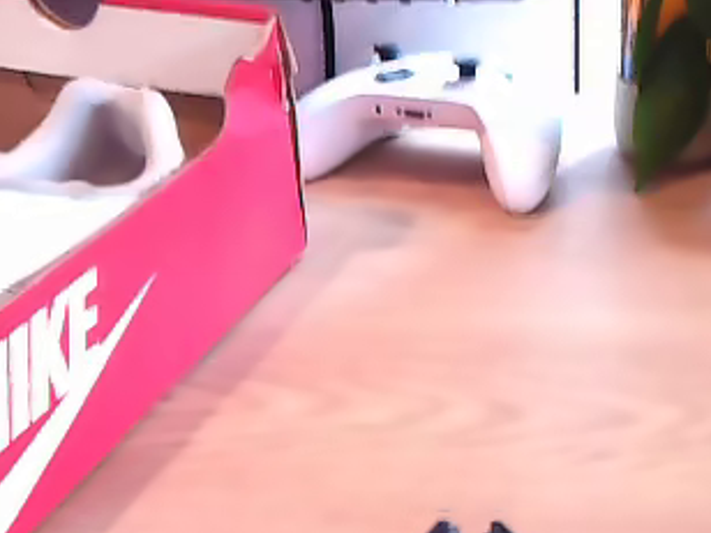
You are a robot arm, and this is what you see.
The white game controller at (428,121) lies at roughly 0.538 metres from the camera.
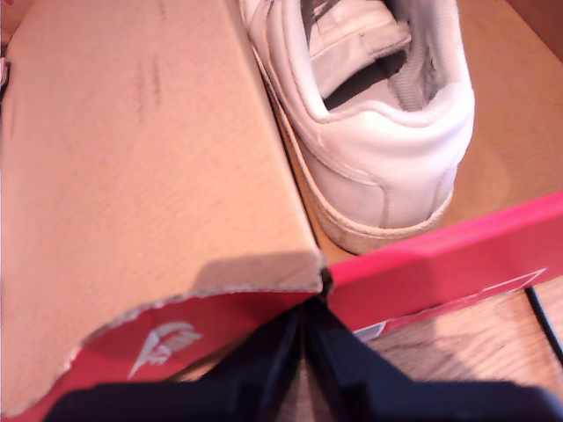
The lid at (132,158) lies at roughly 0.150 metres from the camera.
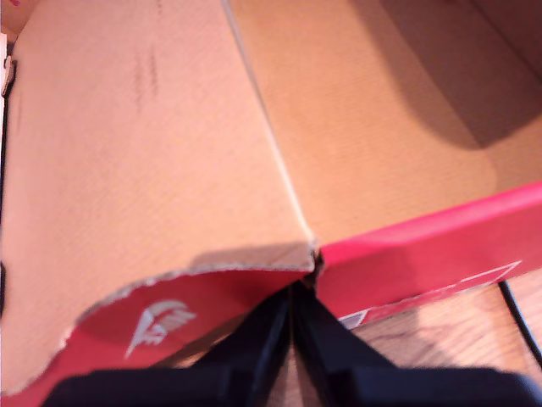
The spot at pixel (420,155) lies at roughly 0.205 metres from the camera.
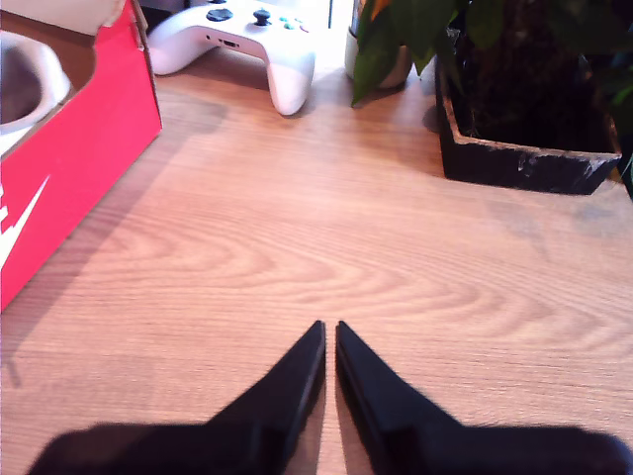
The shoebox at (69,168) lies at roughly 0.273 metres from the camera.
